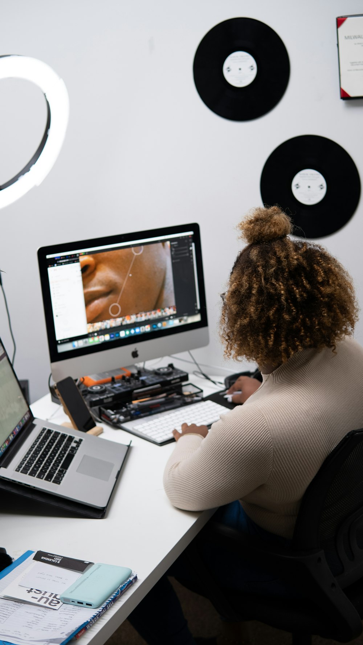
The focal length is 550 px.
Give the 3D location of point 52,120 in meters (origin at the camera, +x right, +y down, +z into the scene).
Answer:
(-0.49, -0.76, 2.06)

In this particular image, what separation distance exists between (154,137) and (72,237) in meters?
0.50

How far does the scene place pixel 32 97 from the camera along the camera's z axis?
205 centimetres

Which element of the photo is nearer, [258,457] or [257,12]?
[258,457]

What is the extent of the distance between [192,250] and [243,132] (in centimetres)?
48

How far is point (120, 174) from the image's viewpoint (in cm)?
208

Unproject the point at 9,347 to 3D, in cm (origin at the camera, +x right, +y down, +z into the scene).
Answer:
(-73, 10, 231)

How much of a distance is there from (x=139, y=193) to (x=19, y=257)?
1.82ft

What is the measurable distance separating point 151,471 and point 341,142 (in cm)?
128

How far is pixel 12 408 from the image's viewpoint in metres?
1.30

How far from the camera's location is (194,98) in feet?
6.42

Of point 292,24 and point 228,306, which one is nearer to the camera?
point 228,306

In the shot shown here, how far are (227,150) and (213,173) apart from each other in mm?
94

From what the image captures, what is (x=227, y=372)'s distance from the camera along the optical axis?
2100 millimetres

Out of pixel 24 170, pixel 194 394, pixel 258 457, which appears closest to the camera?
pixel 258 457

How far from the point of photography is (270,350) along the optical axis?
40.4 inches

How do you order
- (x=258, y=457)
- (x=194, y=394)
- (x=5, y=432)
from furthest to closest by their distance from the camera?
(x=194, y=394) → (x=5, y=432) → (x=258, y=457)

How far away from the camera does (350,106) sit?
184 centimetres

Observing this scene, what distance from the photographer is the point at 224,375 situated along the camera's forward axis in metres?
2.10

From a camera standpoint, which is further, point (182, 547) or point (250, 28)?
point (250, 28)

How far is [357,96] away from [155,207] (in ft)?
2.61

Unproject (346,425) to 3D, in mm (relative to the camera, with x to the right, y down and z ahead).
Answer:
(304, 189, 1010)

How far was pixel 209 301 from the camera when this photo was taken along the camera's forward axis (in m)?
2.11
